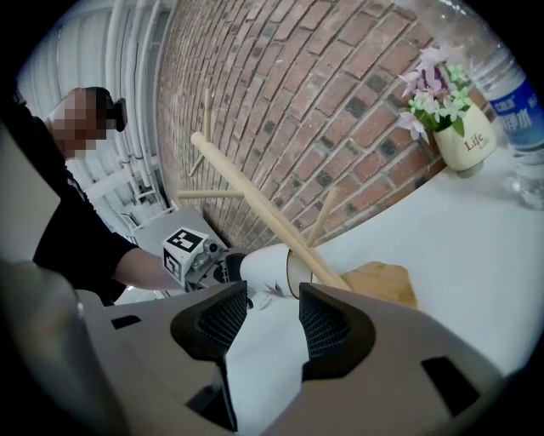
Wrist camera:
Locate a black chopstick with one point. I don't see a black chopstick.
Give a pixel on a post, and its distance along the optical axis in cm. (255, 209), 14.3 centimeters
